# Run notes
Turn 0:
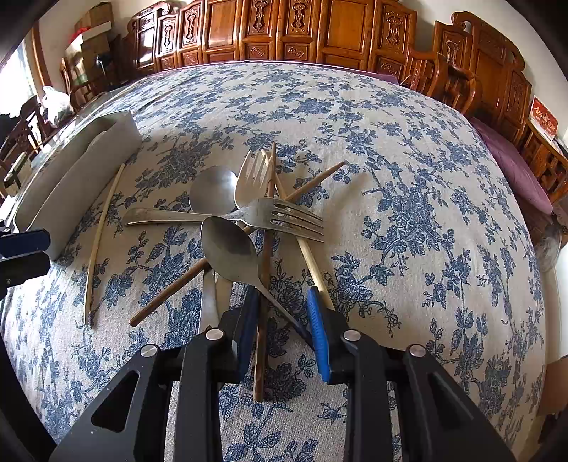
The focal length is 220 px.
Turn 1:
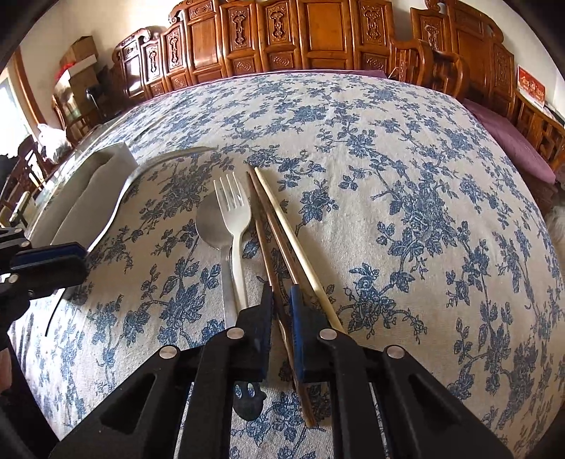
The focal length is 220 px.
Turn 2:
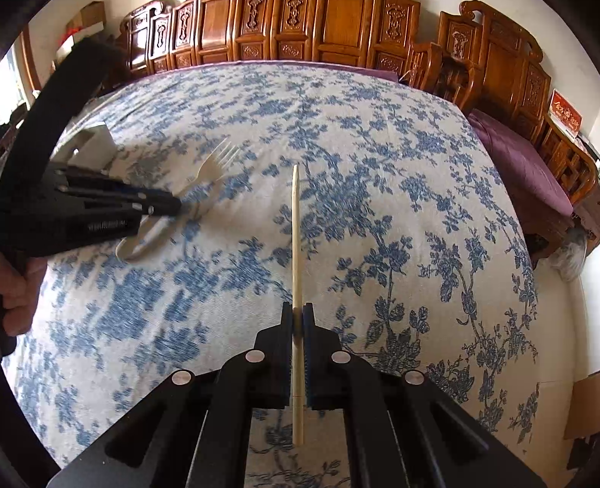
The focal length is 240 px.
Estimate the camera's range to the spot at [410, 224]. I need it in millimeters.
approx. 185 mm
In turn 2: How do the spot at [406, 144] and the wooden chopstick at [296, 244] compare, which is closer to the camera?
the wooden chopstick at [296, 244]
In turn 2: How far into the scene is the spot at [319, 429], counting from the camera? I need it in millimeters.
approx. 102 mm
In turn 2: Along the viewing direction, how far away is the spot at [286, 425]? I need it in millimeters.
approx. 104 mm
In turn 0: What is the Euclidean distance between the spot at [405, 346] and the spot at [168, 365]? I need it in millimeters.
approx. 130 mm
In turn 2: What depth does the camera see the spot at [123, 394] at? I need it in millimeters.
approx. 101 mm
